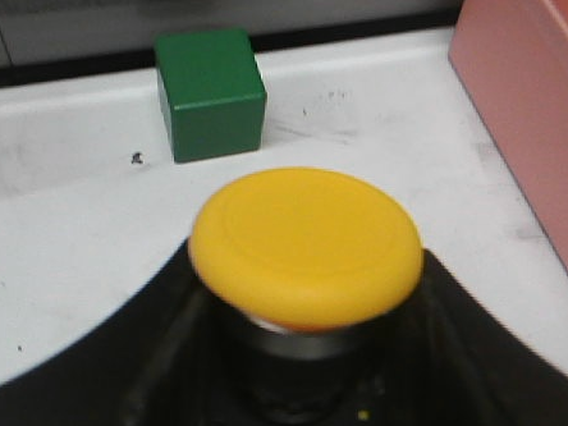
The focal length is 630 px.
Operator: Measure the width of the round yellow cap at [306, 250] from the image. I need it in mm. Return JSON.
Robot: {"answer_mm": 38}
Operator: What is the direct line distance between the round yellow cap at [306, 250] and the green cube at [213, 90], in mm? Return JSON.
Robot: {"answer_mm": 222}
Operator: camera to the round yellow cap at [306, 250] distance pls
I need it in mm. Return JSON.
Robot: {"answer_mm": 100}
